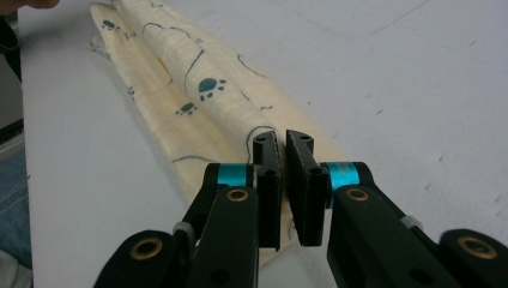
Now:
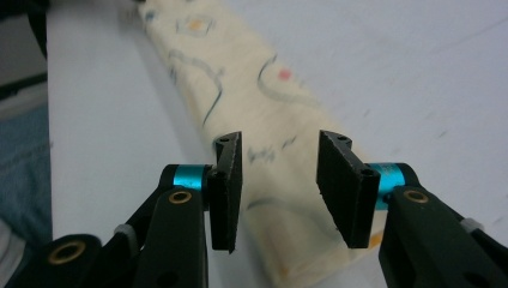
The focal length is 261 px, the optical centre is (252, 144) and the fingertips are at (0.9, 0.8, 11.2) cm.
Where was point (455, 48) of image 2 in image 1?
[391, 28]
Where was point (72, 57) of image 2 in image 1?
[45, 90]
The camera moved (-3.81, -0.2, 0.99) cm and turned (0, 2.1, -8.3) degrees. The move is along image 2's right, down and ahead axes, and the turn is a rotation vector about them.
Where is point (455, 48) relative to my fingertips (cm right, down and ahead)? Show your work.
Same point in image 1: (391, 28)
Lens distortion: small
Without the rotation = (391, 28) rotated by (0, -2.1, 8.3) degrees = (394, 50)
Shift in x = 394 - 455 = -61 px
Pixels from centre = 394 - 252 = 142 px
Depth = (focal length · move right - pixels from centre · move ahead) / shift = (261 · (-3.81) - 142 · 0.99) / (-61) = (-994.41 - 140.58) / (-61) = -1134.99 / (-61) = 18.6 cm
Right of the camera ≈ 14.6 cm
Down from the camera ≈ -7.0 cm
From the fingertips = (right, down, depth) - fingertips = (14.6, -7.0, 18.6) - (0.9, 0.8, 11.2) = (13.7, -7.8, 7.4) cm
If I closed now, would that point be between the fingertips? no
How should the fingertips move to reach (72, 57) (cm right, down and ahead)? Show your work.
Same point in image 1: (45, 90)
Lens distortion: small
Without the rotation = (45, 90) rotated by (0, -2.1, 8.3) degrees = (39, 57)
Shift in x = 39 - 72 = -33 px
Pixels from centre = 39 - 252 = -213 px
Depth = (focal length · move right - pixels from centre · move ahead) / shift = (261 · (-3.81) - (-213) · 0.99) / (-33) = (-994.41 - (-210.87)) / (-33) = -783.54 / (-33) = 23.7 cm
Right of the camera ≈ -16.6 cm
Down from the camera ≈ -8.0 cm
From the fingertips = (right, down, depth) - fingertips = (-16.6, -8.0, 23.7) - (0.9, 0.8, 11.2) = (-17.5, -8.8, 12.5) cm
If I closed now, would that point be between the fingertips? no
